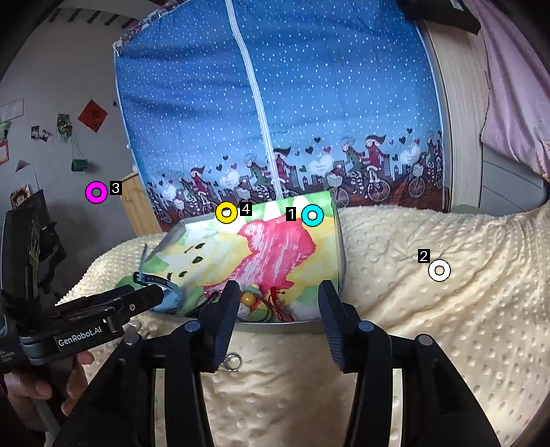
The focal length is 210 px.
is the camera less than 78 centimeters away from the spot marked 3 No.
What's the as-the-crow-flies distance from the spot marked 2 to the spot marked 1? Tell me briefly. Somewhere around 23.4 centimeters.
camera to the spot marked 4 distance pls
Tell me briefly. Its depth is about 43.7 centimeters.
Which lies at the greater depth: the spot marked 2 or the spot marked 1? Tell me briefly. The more distant is the spot marked 1.
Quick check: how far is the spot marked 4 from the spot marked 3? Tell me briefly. Around 219.6 centimeters.
